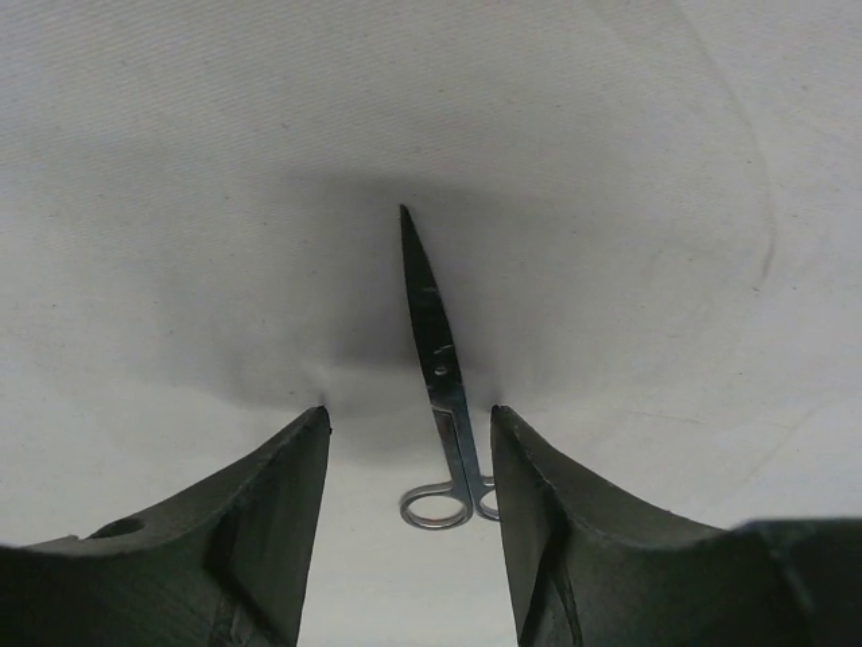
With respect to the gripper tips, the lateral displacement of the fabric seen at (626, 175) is 4.6 centimeters to the right.
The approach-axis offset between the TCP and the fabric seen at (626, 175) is 1.2 centimeters.
